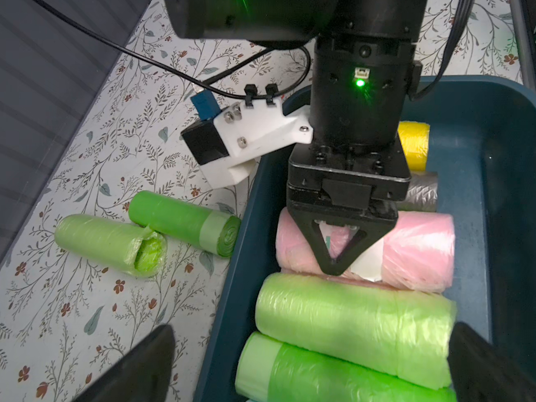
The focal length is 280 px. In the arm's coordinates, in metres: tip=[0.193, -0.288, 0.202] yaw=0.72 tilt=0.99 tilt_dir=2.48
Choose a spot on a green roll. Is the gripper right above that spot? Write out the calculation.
Green roll: pixel (384, 329)
Spot straight below the gripper: (353, 337)
Error right in the image ≈ 0.020 m
Error up in the image ≈ 0.005 m
Image right, in the arm's axes = (cos(yaw), sin(yaw)) = (cos(0.72), sin(0.72)) = (0.752, 0.659)
Image up, in the arm's axes = (-sin(yaw), cos(yaw)) = (-0.659, 0.752)
Move = error right × image right + error up × image up = 0.020 × (0.752, 0.659) + 0.005 × (-0.659, 0.752) = (0.012, 0.017) m
Target = tip + move = (0.193, -0.288) + (0.012, 0.017) = (0.205, -0.271) m
Length of the move = √(0.012² + 0.017²) = 0.021 m
Lined up (within 0.02 m)? 0.021 ≥ 0.02, so no
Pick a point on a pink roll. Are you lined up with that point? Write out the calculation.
Pink roll: pixel (417, 267)
Spot straight below the gripper: (353, 337)
Error right in the image ≈ 0.047 m
Error up in the image ≈ 0.040 m
Image right, in the arm's axes = (cos(yaw), sin(yaw)) = (cos(0.72), sin(0.72)) = (0.752, 0.659)
Image up, in the arm's axes = (-sin(yaw), cos(yaw)) = (-0.659, 0.752)
Move = error right × image right + error up × image up = 0.047 × (0.752, 0.659) + 0.040 × (-0.659, 0.752) = (0.009, 0.061) m
Target = tip + move = (0.193, -0.288) + (0.009, 0.061) = (0.202, -0.227) m
Length of the move = √(0.009² + 0.061²) = 0.062 m
Lined up (within 0.02 m)? 0.062 ≥ 0.02, so no
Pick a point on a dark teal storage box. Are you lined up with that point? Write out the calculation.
Dark teal storage box: pixel (516, 291)
Spot straight below the gripper: (353, 337)
Error right in the image ≈ 0.125 m
Error up in the image ≈ 0.030 m
Image right, in the arm's axes = (cos(yaw), sin(yaw)) = (cos(0.72), sin(0.72)) = (0.752, 0.659)
Image up, in the arm's axes = (-sin(yaw), cos(yaw)) = (-0.659, 0.752)
Move = error right × image right + error up × image up = 0.125 × (0.752, 0.659) + 0.030 × (-0.659, 0.752) = (0.074, 0.105) m
Target = tip + move = (0.193, -0.288) + (0.074, 0.105) = (0.267, -0.183) m
Length of the move = √(0.074² + 0.105²) = 0.128 m
Lined up (within 0.02 m)? 0.128 ≥ 0.02, so no
